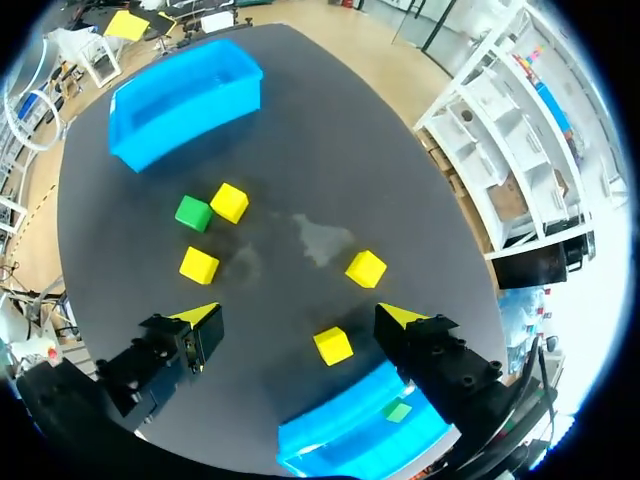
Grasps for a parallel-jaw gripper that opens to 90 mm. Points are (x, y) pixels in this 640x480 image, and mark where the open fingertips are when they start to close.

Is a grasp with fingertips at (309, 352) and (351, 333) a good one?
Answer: Yes

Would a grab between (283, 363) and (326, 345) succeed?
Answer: No

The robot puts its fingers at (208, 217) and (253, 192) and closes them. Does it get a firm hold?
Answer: No

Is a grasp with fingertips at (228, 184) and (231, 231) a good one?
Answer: Yes

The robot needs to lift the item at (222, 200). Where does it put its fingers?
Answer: [[228, 240], [243, 176]]

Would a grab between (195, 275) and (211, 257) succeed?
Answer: No

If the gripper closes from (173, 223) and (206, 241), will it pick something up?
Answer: No

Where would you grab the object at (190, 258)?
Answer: [[186, 289], [222, 242]]

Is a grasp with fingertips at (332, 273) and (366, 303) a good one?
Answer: No

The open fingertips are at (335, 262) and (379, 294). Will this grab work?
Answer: Yes

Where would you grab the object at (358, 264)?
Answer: [[346, 256], [379, 284]]

